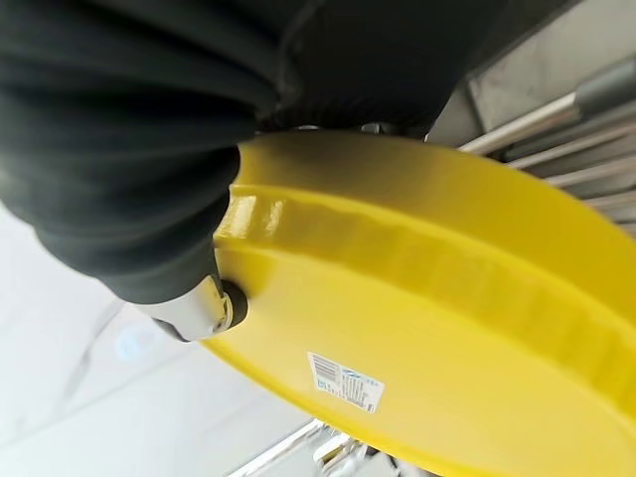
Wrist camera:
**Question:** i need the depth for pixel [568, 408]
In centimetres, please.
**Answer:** About 9.8 cm from the camera.

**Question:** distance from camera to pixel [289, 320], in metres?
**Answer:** Approximately 0.135 m.

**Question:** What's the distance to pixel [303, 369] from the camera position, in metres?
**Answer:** Maybe 0.174 m.

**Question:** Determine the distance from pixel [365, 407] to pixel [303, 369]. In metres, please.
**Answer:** roughly 0.042 m

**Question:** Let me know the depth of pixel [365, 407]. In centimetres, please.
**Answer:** I'd say 17.7 cm.

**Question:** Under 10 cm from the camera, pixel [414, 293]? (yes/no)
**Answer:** Yes

